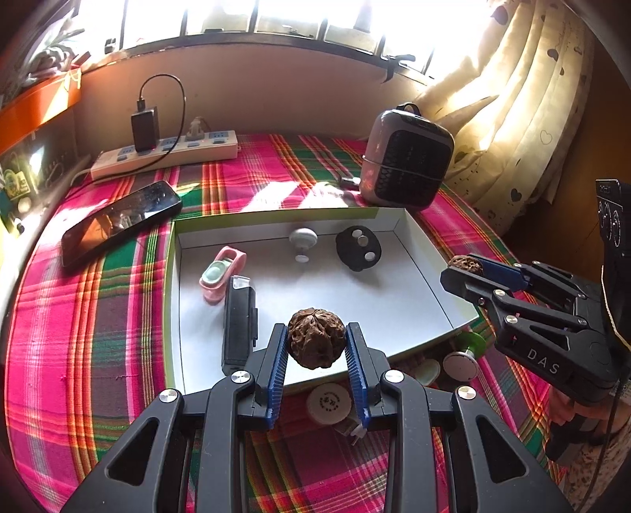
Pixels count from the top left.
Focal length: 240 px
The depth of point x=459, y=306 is 0.198m.
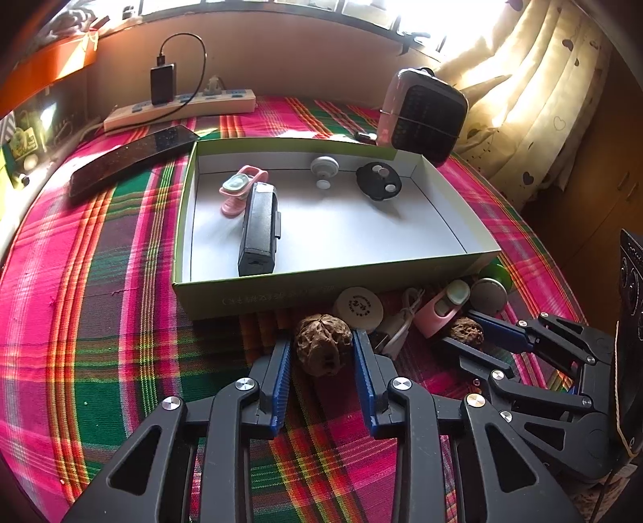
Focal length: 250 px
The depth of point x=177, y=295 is 0.098m.
